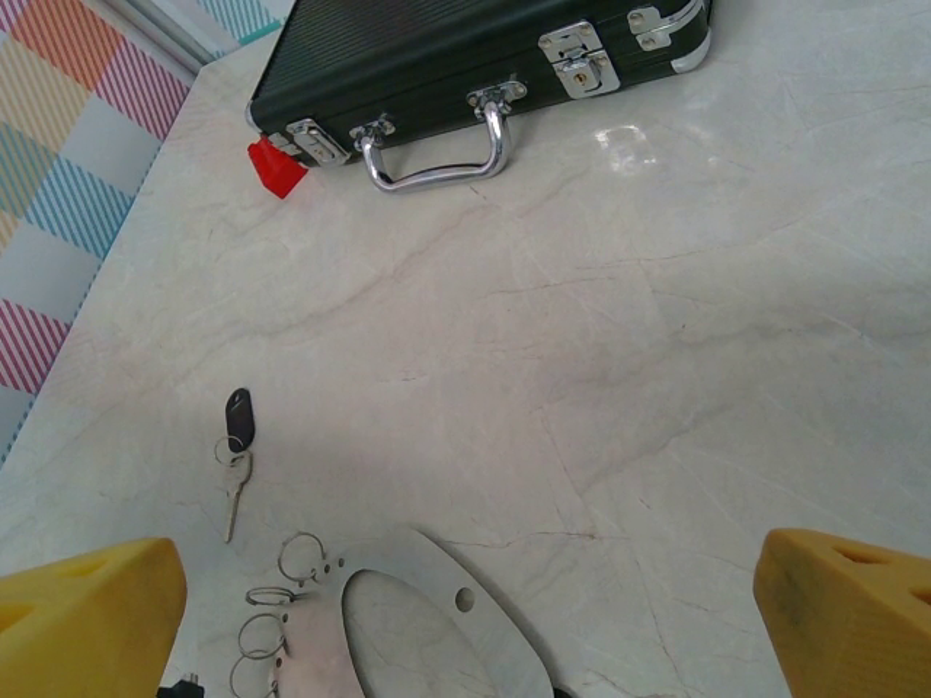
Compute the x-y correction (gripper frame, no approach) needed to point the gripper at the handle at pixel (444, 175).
Left 1.1 cm, then up 1.7 cm.
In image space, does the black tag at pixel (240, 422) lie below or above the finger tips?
Above.
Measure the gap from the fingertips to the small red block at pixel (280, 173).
Approx. 41.3 cm.
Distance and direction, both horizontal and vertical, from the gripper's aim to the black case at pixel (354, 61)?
Left 6.4 cm, then up 7.7 cm.
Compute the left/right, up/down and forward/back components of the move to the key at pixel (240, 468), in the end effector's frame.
Left 13.6 cm, then down 14.7 cm, then forward 21.3 cm.
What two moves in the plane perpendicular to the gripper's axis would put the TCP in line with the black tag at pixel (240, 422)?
Left 14.2 cm, then down 13.0 cm.
